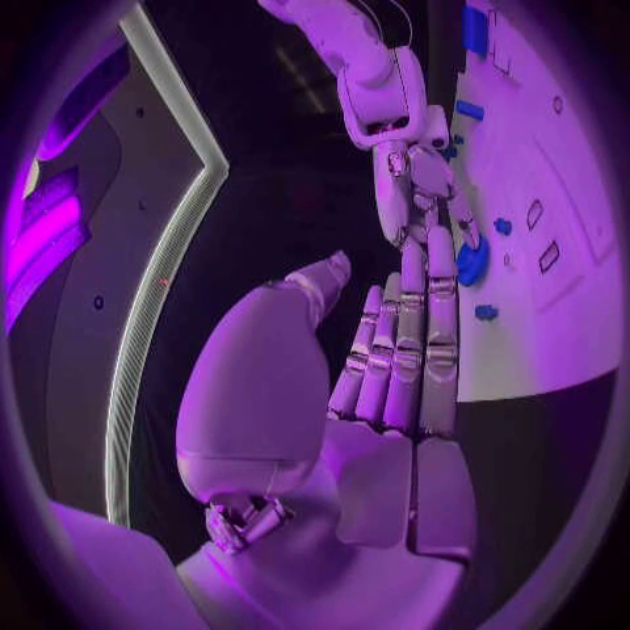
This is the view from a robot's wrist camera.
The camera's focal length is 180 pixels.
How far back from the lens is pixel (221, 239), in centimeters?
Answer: Approximately 115.4 centimeters.
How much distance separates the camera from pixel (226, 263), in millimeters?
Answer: Maybe 1050 millimeters.
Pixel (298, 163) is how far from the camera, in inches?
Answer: The depth is 44.3 inches.
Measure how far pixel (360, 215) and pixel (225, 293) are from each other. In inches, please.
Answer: I'd say 33.1 inches.
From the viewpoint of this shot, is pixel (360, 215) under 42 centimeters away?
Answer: no
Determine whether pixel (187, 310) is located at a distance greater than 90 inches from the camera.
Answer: no
